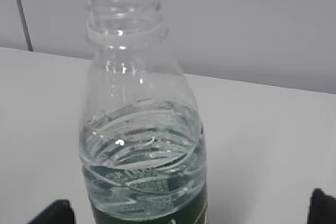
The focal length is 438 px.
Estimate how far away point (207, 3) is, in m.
0.482
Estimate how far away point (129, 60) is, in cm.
18.2
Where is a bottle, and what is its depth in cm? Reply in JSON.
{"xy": [145, 164], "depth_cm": 19.6}
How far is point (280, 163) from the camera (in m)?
0.365
